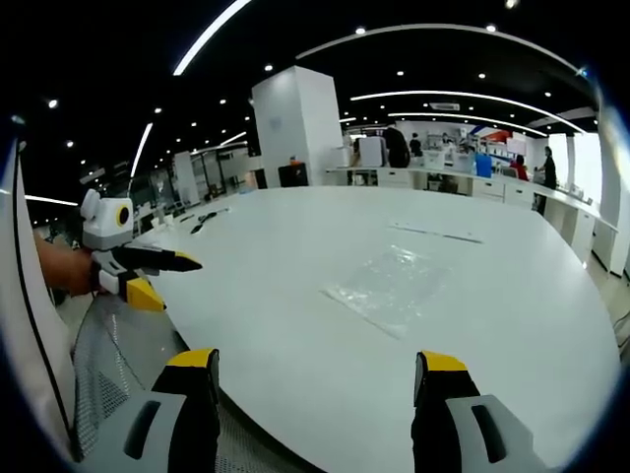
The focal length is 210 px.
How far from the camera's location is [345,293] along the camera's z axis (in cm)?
35.4

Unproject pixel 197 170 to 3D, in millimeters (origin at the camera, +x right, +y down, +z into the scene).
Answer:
(-3508, -2467, 5083)

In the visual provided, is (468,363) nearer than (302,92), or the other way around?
(468,363)

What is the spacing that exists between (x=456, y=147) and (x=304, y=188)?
6131 mm

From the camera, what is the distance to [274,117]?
8.985 feet

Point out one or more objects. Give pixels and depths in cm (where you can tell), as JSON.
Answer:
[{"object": "table", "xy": [285, 324], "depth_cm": 30.4}, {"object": "mesh chair seat", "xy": [118, 356]}]

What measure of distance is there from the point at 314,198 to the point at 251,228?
0.425 meters

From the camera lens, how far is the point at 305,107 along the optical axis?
7.950 ft

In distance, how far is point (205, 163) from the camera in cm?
518.3

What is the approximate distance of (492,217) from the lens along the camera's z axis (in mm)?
572

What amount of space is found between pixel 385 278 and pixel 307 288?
0.146 metres

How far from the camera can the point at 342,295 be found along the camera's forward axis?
1.151 feet

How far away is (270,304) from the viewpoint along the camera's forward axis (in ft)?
1.155

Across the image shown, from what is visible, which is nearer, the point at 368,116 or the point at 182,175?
the point at 182,175

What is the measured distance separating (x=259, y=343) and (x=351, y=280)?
202mm

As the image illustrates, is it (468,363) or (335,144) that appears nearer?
(468,363)

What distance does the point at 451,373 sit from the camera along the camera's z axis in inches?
2.74

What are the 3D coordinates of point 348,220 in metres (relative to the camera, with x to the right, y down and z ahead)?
(0.110, -0.114, 0.685)
